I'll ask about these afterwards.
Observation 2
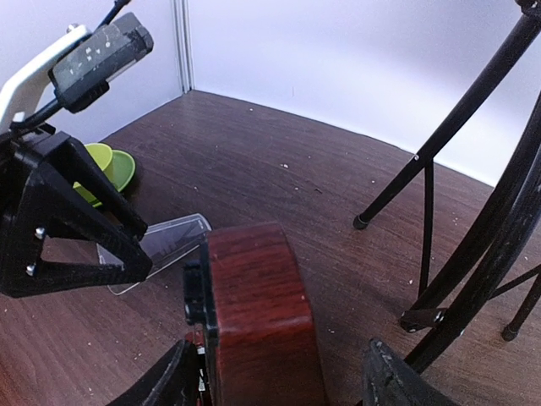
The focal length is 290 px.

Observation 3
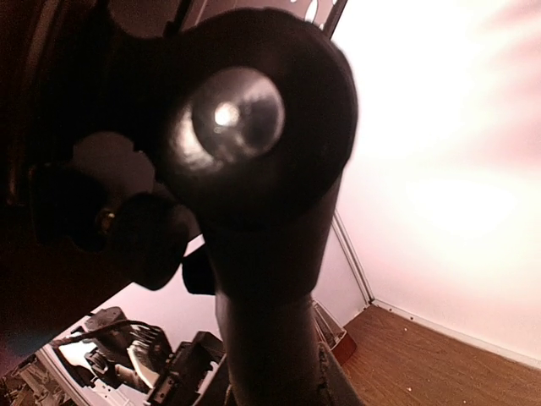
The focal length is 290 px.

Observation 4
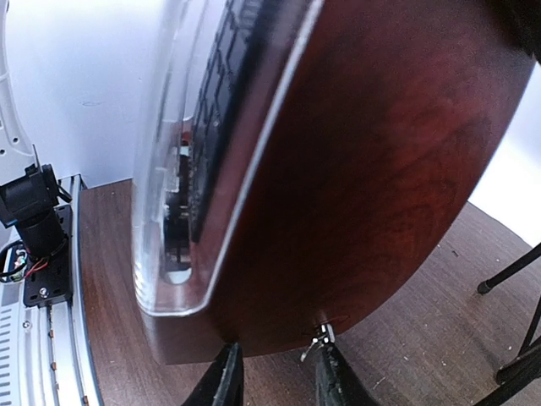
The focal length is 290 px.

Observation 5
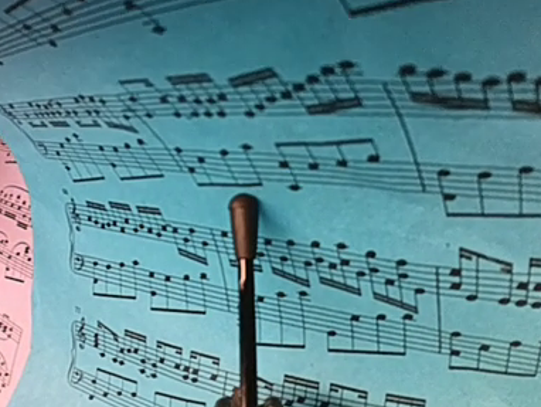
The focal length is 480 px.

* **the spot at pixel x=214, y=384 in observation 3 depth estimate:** 65 millimeters
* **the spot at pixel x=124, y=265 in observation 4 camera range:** 325 millimeters
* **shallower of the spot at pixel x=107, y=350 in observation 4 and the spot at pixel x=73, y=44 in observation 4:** The spot at pixel x=107, y=350 in observation 4
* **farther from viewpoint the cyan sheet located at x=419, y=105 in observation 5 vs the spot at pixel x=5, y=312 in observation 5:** The spot at pixel x=5, y=312 in observation 5
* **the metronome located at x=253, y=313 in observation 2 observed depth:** 67 millimeters
